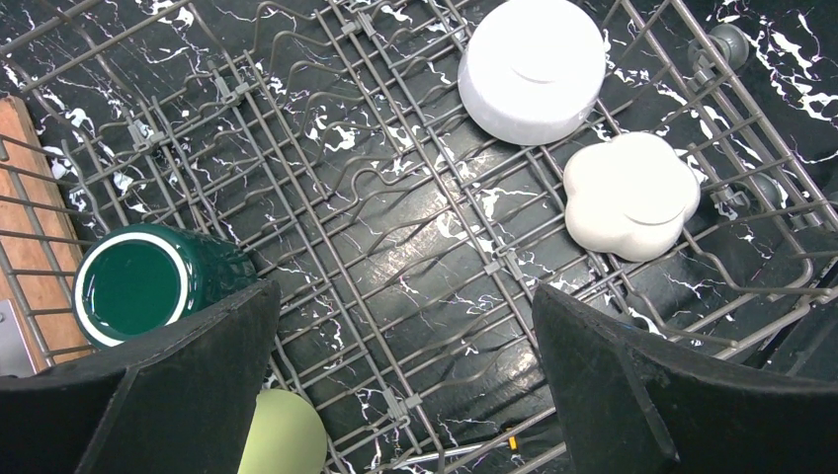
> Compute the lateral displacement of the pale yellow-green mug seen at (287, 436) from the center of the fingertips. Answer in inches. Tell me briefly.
Around 3.1 inches to the left.
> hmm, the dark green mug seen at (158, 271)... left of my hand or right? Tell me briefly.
Left, that's it.
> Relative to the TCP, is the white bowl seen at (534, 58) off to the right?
Yes
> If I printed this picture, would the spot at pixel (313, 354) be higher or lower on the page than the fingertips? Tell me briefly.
In the picture, the spot at pixel (313, 354) appears lower than the fingertips.
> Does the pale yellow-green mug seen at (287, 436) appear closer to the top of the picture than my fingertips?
No.
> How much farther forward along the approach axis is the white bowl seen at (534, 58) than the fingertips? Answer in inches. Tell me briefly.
It's 7.7 inches.
